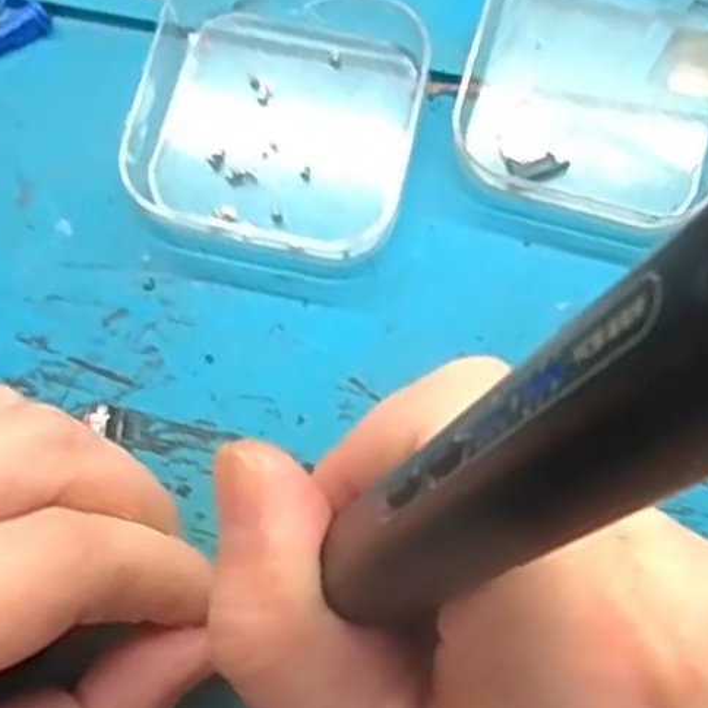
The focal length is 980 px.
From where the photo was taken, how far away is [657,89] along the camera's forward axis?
237 mm

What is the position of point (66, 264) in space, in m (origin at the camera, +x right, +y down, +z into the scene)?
(-0.065, -0.020, 0.235)

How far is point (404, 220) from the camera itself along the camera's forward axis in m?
0.23

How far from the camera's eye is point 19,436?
0.17 meters

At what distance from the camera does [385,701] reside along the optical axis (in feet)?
0.46

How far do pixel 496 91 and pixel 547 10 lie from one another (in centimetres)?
2.6

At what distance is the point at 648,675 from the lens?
11.8 cm

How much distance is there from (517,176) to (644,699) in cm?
14.3

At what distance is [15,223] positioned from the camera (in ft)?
0.78

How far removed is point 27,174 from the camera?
0.24m

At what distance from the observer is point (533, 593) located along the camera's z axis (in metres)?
0.12

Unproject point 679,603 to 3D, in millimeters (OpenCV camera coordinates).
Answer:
(43, 33, 125)

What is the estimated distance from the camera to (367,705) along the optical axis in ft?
0.46

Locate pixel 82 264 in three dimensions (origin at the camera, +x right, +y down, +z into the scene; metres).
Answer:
(-0.062, -0.020, 0.235)
